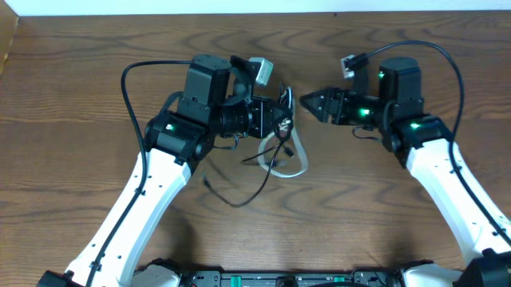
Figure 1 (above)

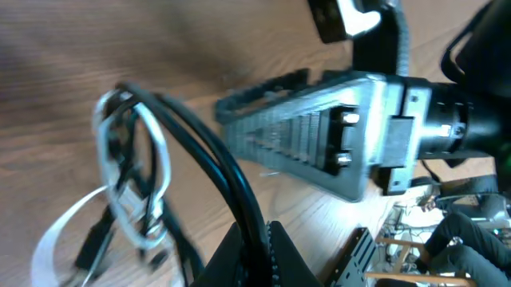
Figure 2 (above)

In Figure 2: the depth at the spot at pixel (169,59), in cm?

40.3

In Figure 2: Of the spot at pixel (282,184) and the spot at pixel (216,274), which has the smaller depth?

spot at pixel (216,274)

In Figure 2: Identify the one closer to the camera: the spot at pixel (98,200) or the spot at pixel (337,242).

spot at pixel (98,200)

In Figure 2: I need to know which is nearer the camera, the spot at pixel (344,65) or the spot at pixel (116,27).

spot at pixel (116,27)

